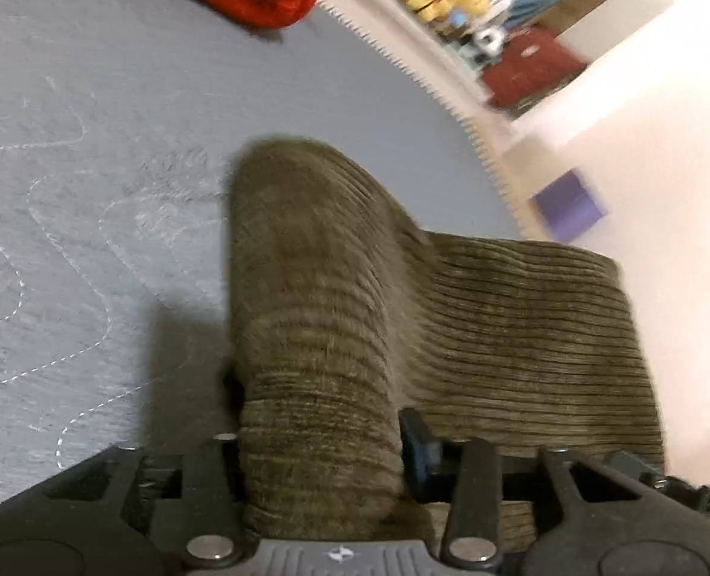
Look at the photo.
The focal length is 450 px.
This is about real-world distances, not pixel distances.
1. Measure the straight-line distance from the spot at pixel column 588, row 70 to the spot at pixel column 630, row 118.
262mm
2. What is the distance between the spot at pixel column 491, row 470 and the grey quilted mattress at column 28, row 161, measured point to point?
351mm
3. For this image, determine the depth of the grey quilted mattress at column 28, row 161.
260mm
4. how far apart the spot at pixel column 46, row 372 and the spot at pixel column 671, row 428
1394mm
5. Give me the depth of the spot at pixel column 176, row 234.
334mm
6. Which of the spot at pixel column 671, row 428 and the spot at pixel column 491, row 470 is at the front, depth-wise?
the spot at pixel column 491, row 470
